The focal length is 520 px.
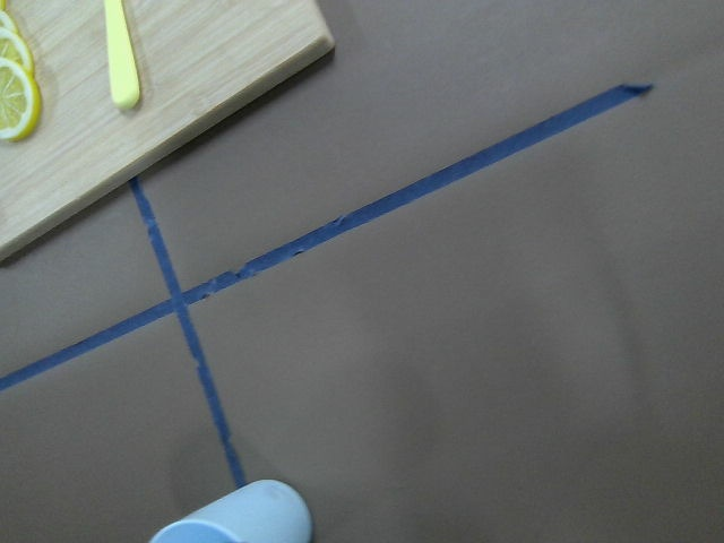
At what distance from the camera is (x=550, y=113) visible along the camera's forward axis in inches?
11.68

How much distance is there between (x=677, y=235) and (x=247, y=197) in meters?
0.259

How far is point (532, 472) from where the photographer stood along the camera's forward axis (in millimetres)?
303

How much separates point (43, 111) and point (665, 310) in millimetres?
436

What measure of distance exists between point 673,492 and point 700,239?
137mm

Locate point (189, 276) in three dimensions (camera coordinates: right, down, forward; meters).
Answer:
(-0.122, 0.005, 0.368)

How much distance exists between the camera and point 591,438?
0.962 ft

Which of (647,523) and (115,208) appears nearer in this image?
(647,523)

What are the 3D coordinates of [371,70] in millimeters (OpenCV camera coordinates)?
(5, -125, 327)

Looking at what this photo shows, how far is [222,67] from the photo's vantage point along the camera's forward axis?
34.1 cm

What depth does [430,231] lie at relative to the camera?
318 mm

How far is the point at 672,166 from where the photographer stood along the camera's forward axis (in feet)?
0.916

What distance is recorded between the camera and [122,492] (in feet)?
1.274

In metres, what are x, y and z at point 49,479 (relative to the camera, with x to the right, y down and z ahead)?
(-0.247, 0.165, 0.409)

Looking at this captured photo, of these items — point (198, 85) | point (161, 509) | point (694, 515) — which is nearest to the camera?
point (694, 515)

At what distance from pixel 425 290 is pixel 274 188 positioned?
12.1cm

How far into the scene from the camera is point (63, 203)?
1.251ft

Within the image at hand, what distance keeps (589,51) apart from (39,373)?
448 mm

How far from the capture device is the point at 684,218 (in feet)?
0.912

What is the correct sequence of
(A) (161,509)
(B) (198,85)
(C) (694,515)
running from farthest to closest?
(A) (161,509) > (B) (198,85) > (C) (694,515)

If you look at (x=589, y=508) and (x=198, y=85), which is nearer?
(x=589, y=508)

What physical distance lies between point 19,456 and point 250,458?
0.210 m

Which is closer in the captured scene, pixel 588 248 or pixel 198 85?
pixel 588 248
